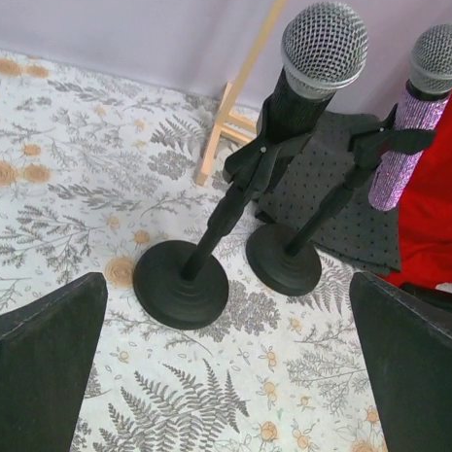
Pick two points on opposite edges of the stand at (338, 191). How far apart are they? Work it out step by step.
Real size ~ 23.8 cm
Opposite edges: (265, 283), (392, 125)
Apparent size = sqrt((392 - 265)**2 + (283 - 125)**2) = 203 px
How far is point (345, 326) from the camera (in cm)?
54.3
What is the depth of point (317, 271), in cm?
56.3
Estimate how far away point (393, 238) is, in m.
0.637
